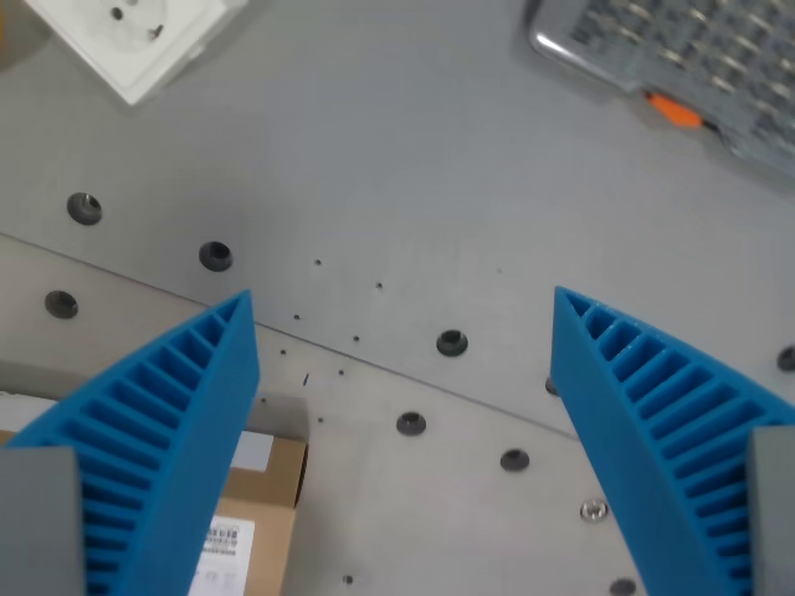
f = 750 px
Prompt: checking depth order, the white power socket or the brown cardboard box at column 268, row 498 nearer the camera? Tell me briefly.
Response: Should be the white power socket.

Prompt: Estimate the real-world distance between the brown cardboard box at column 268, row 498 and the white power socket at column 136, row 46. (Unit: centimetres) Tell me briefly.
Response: Approximately 23.2 centimeters.

